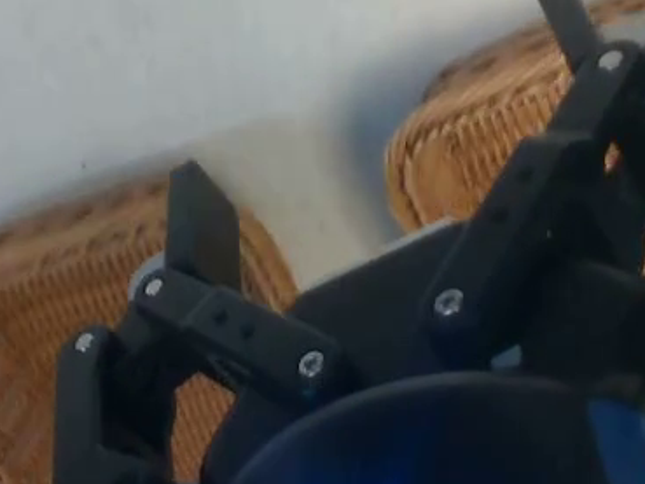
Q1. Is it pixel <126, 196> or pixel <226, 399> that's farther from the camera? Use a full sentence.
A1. Between pixel <126, 196> and pixel <226, 399>, the object deeper in the scene is pixel <226, 399>.

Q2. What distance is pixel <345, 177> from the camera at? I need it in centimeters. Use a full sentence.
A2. Pixel <345, 177> sits 52.8 cm from the camera.

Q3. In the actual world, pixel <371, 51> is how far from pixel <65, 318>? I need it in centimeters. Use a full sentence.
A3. The distance from pixel <371, 51> to pixel <65, 318> is 21.9 cm.

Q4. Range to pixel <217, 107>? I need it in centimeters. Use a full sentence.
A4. Looking through the camera, pixel <217, 107> is about 49.6 cm away.

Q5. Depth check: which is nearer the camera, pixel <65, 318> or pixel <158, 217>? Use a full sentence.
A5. Of pixel <65, 318> and pixel <158, 217>, the one in front from the camera's view is pixel <158, 217>.

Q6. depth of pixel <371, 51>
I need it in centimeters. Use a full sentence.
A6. Seen from the camera, pixel <371, 51> lies at a depth of 48.4 cm.

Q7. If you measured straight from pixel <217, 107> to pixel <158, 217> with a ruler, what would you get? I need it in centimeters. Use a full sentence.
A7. The straight-line distance between pixel <217, 107> and pixel <158, 217> is 7.0 cm.

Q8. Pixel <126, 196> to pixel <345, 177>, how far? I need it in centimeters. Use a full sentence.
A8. The distance from pixel <126, 196> to pixel <345, 177> is 10.9 cm.

